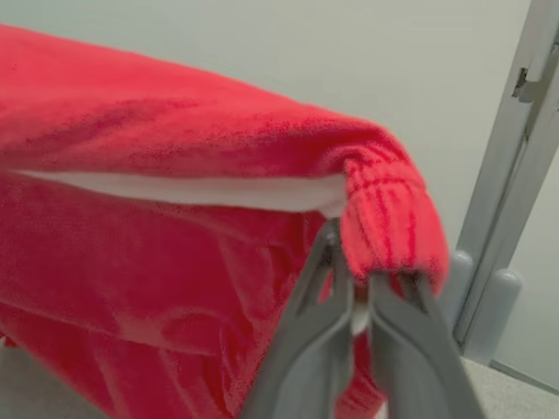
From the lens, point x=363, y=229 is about 0.088 metres away.
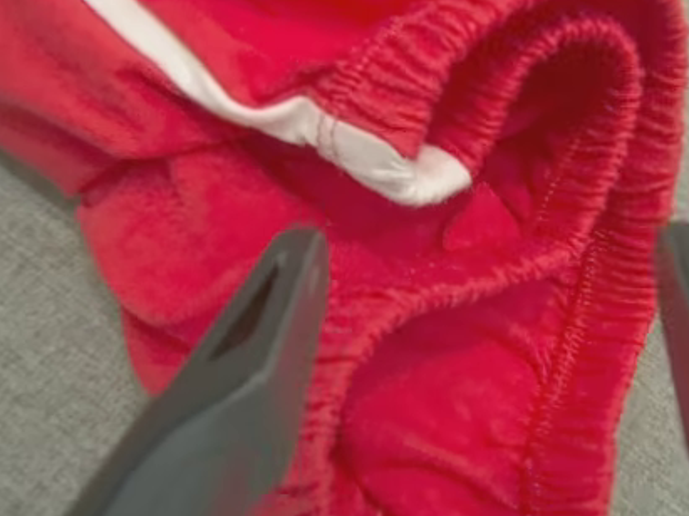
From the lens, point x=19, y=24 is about 0.154 metres away.
